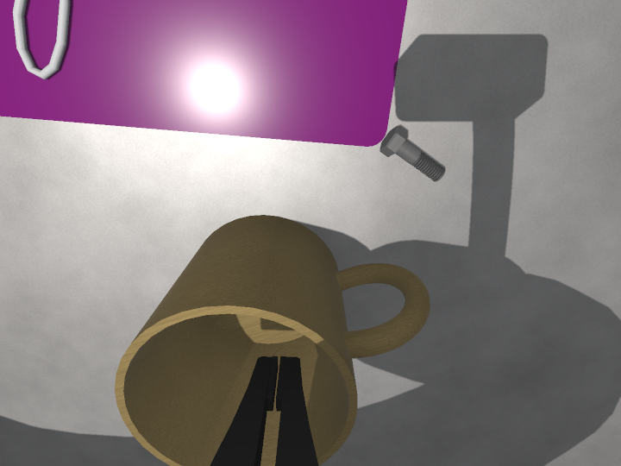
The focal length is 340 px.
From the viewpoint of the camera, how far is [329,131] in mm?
165

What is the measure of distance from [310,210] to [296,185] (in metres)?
0.01

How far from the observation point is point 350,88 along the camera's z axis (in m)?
0.16

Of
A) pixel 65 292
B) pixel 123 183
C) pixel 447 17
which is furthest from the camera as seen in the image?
pixel 65 292

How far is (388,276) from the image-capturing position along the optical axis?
15.8 centimetres

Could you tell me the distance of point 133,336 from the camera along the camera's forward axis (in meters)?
0.21

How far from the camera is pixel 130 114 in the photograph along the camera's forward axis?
16.3 cm

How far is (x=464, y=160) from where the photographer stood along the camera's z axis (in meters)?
0.17

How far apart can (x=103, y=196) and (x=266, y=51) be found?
0.363 ft

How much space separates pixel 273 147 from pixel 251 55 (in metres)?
0.04

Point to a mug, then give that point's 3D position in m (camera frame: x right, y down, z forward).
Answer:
[222, 351], at (-0.049, 0.066, 0.191)

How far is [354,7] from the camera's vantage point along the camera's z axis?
0.15 metres

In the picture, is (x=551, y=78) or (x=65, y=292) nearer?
(x=551, y=78)

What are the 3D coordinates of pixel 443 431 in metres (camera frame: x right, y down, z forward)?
(0.095, 0.140, 0.243)

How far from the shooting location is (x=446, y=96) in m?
0.16

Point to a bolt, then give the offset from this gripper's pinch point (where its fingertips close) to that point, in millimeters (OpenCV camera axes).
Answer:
(410, 154), offset (59, -88, 24)

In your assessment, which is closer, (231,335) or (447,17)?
(447,17)

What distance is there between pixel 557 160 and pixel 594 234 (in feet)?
0.16

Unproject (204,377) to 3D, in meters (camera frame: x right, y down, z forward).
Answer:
(-0.053, 0.072, 0.171)
